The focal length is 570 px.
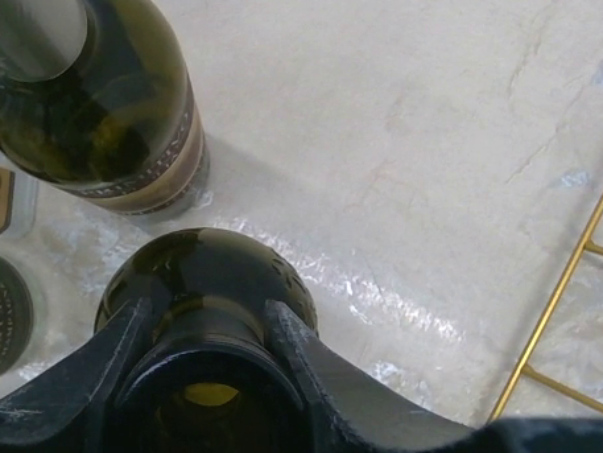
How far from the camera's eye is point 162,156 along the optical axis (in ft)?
0.686

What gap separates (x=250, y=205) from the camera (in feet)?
1.230

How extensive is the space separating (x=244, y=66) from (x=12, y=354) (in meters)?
0.232

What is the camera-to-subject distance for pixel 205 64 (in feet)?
1.241

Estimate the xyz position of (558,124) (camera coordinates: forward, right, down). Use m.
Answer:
(0.400, 0.164, -0.065)

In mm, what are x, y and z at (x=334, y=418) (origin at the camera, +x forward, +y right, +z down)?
(77, 4, 25)

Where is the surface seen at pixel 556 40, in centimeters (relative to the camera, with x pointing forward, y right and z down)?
(40.4, 16.3, -12.1)

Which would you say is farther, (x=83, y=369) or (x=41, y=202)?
(x=41, y=202)

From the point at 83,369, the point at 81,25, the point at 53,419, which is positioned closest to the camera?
the point at 53,419

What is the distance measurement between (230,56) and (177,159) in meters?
0.171

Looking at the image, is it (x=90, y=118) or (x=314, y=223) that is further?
(x=314, y=223)

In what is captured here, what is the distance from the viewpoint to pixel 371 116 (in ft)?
1.272

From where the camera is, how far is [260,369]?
91 mm

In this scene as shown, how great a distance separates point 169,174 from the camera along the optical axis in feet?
0.787

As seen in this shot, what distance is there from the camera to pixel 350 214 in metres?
0.382

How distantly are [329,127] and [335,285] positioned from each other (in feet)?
0.339

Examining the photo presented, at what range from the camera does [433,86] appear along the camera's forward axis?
393 millimetres

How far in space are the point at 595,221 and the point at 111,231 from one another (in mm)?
303

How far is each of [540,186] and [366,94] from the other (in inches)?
4.99

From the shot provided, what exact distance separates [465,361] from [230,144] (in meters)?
0.205

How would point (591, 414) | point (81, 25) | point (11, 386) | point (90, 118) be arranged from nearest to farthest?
point (81, 25)
point (90, 118)
point (11, 386)
point (591, 414)

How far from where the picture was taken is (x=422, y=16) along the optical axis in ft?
1.300

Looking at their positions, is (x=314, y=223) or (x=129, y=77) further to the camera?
(x=314, y=223)
